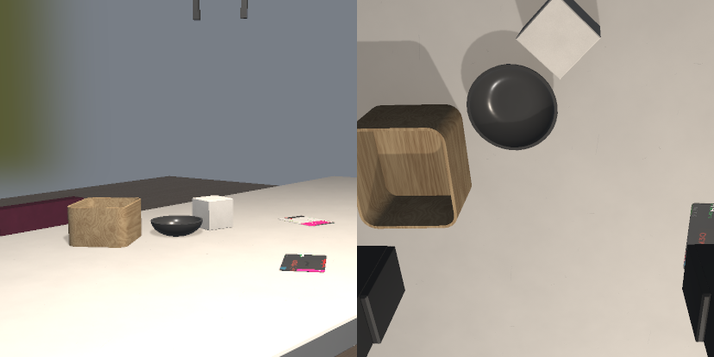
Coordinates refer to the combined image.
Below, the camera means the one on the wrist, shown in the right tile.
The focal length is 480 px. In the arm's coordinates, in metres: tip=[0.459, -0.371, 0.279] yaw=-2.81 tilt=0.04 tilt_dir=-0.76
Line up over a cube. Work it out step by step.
Cube: at (559, 33)
Spot straight below the gripper: (577, 26)
Offset right in the image ~ -0.014 m
Offset up in the image ~ -0.005 m
Image right, in the arm's axes = (cos(yaw), sin(yaw)) = (cos(-2.81), sin(-2.81)) = (-0.946, -0.326)
Image up, in the arm's axes = (-sin(yaw), cos(yaw)) = (0.326, -0.946)
Move = offset right * image right + offset up * image up = -0.014 * (-0.946, -0.326) + (-0.005) * (0.326, -0.946) = (0.012, 0.009) m
Target = tip + move = (0.459, -0.371) + (0.012, 0.009) = (0.471, -0.362) m
Length of the move = sqrt(0.012**2 + 0.009**2) = 0.015 m
Lined up to begin with (within 0.02 m)? 0.015 < 0.02, so yes
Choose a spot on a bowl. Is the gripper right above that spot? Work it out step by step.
Bowl: at (512, 107)
Spot straight below the gripper: (577, 26)
Offset right in the image ~ -0.063 m
Offset up in the image ~ -0.083 m
Image right, in the arm's axes = (cos(yaw), sin(yaw)) = (cos(-2.81), sin(-2.81)) = (-0.946, -0.326)
Image up, in the arm's axes = (-sin(yaw), cos(yaw)) = (0.326, -0.946)
Move = offset right * image right + offset up * image up = -0.063 * (-0.946, -0.326) + (-0.083) * (0.326, -0.946) = (0.033, 0.099) m
Target = tip + move = (0.459, -0.371) + (0.033, 0.099) = (0.492, -0.272) m
Length of the move = sqrt(0.033**2 + 0.099**2) = 0.104 m
Lined up (within 0.02 m)? 0.104 >= 0.02, so no
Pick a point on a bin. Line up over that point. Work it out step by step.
Bin: at (408, 165)
Spot straight below the gripper: (577, 26)
Offset right in the image ~ -0.173 m
Offset up in the image ~ -0.145 m
Image right, in the arm's axes = (cos(yaw), sin(yaw)) = (cos(-2.81), sin(-2.81)) = (-0.946, -0.326)
Image up, in the arm's axes = (-sin(yaw), cos(yaw)) = (0.326, -0.946)
Move = offset right * image right + offset up * image up = -0.173 * (-0.946, -0.326) + (-0.145) * (0.326, -0.946) = (0.116, 0.194) m
Target = tip + move = (0.459, -0.371) + (0.116, 0.194) = (0.575, -0.177) m
Length of the move = sqrt(0.116**2 + 0.194**2) = 0.226 m
Lined up to begin with (within 0.02 m)? 0.226 >= 0.02, so no
